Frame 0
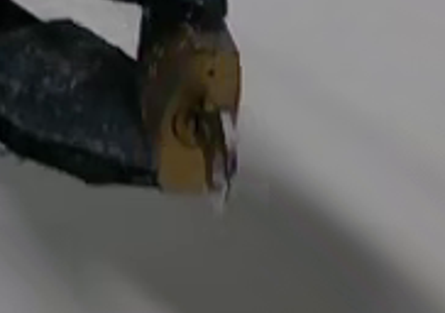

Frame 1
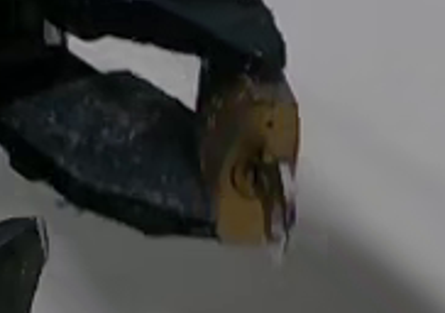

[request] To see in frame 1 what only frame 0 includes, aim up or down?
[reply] down
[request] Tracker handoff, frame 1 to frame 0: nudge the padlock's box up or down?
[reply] up
